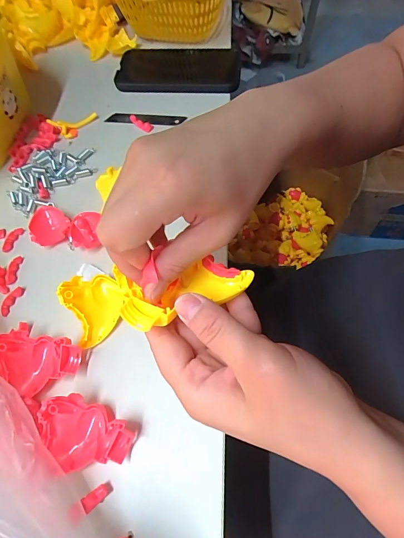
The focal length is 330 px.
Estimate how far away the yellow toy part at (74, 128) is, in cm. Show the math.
Edge pixels: (46, 122), (98, 115)
True span across the view ~ 6.5 cm
Span in pixels = sqrt((98 - 46)**2 + (122 - 115)**2) = 52 px
Depth = focal length * true span / span in pixels = 330 * 6.5 / 52 = 41.2 cm
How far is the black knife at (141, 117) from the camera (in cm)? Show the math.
Edge pixels: (107, 117), (184, 121)
True span across the view ~ 9.6 cm
Span in pixels = sqrt((184 - 107)**2 + (121 - 117)**2) = 77 px
Depth = focal length * true span / span in pixels = 330 * 9.6 / 77 = 41.1 cm
